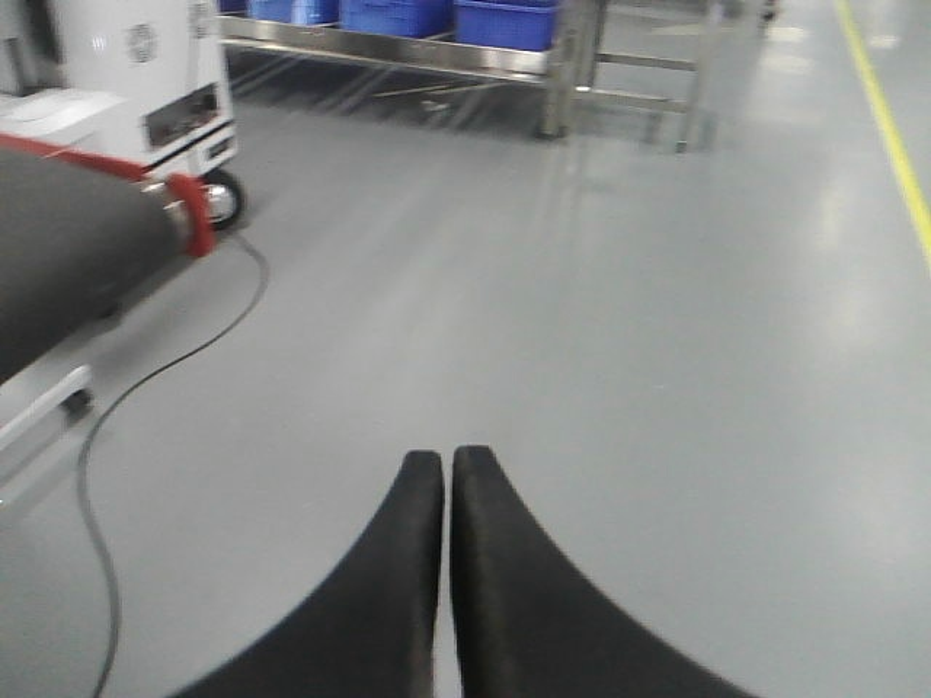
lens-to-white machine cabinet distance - 1773 mm
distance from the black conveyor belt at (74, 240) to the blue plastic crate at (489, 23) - 2297 mm
